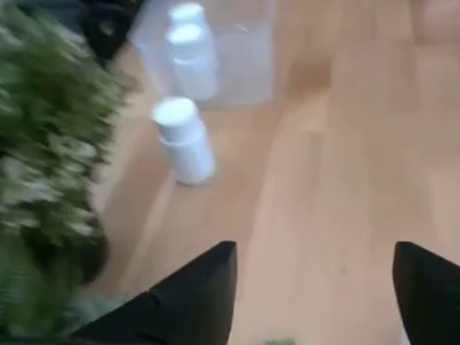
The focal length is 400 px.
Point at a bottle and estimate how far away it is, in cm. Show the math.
Location: (177, 113)
Edges: (169, 97), (200, 184)
Apparent size = sqrt((200 - 169)^2 + (184 - 97)^2) = 92 px
True size ≈ 7.9 cm
Distance = focal length * true size / apparent size = 400 * 7.9 / 92 = 34.3 cm
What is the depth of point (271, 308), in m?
0.277
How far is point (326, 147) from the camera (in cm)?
37.8
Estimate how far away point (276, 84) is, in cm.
45.7
